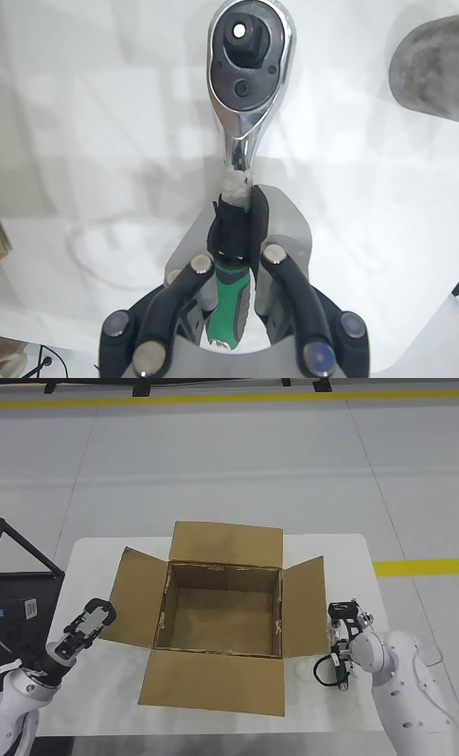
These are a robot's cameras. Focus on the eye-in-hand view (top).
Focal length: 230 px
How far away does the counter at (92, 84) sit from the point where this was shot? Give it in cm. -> 11.6 cm
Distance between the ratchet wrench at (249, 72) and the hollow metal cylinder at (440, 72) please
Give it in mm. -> 64 mm
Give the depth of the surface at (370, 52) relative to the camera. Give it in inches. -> 3.8 in
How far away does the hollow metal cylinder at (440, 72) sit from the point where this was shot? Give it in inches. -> 2.7 in
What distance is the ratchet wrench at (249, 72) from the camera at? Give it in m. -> 0.076 m
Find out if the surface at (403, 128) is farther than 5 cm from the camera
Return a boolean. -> True
